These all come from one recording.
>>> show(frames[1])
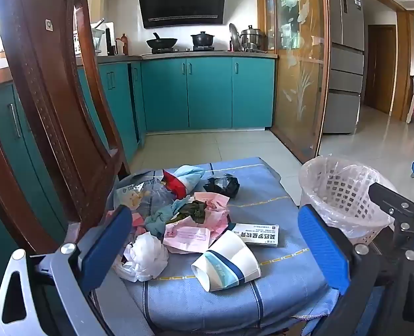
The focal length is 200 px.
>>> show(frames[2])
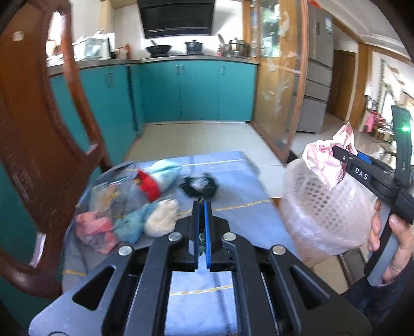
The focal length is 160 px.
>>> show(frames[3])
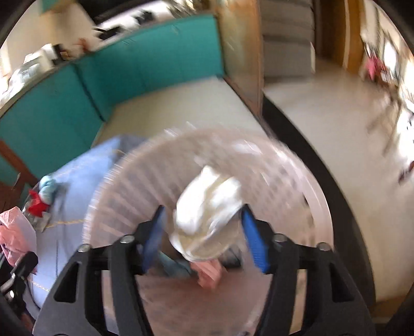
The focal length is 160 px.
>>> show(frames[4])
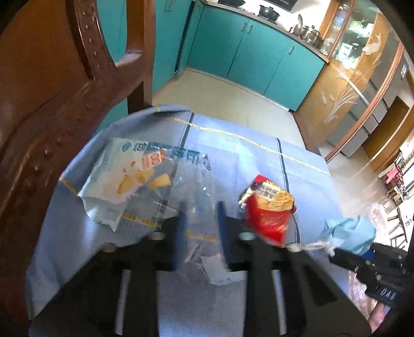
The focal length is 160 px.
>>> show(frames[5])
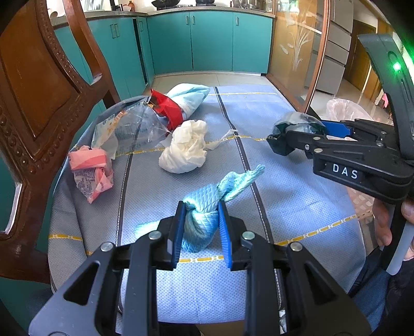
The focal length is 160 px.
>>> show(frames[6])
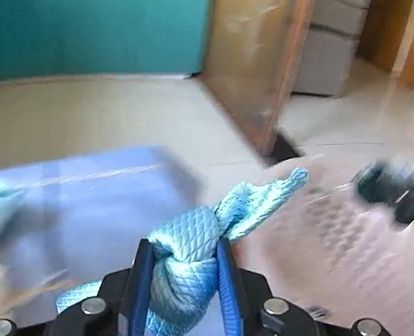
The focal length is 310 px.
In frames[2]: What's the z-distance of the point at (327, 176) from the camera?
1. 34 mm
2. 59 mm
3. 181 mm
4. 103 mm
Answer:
3
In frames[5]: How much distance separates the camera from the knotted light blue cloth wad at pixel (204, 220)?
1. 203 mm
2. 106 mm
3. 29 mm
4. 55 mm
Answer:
2
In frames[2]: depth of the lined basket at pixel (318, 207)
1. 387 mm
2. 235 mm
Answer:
1
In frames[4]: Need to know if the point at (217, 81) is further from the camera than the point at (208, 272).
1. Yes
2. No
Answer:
1
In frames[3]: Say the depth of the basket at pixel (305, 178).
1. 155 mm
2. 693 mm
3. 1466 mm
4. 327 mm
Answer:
1
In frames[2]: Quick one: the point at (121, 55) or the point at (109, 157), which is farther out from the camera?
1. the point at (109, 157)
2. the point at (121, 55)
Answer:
2
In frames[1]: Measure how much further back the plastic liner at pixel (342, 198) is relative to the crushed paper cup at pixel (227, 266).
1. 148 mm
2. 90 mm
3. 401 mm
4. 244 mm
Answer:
4
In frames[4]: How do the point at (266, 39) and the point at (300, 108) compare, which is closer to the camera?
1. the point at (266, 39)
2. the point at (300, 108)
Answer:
1
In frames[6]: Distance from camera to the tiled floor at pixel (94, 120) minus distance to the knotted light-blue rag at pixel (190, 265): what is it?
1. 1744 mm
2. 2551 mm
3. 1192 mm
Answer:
3
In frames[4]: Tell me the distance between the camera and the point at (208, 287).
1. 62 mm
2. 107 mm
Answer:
2
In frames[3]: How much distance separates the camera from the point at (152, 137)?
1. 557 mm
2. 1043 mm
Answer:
2
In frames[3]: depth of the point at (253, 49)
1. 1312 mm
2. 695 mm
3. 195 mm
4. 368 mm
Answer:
2
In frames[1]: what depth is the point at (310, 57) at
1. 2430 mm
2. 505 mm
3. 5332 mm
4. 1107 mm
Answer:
4
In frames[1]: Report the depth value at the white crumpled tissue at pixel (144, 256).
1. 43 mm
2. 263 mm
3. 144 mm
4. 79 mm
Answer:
2
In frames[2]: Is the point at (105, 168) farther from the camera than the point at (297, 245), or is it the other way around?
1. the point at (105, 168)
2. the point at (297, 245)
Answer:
1
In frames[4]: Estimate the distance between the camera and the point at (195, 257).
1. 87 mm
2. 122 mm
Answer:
2
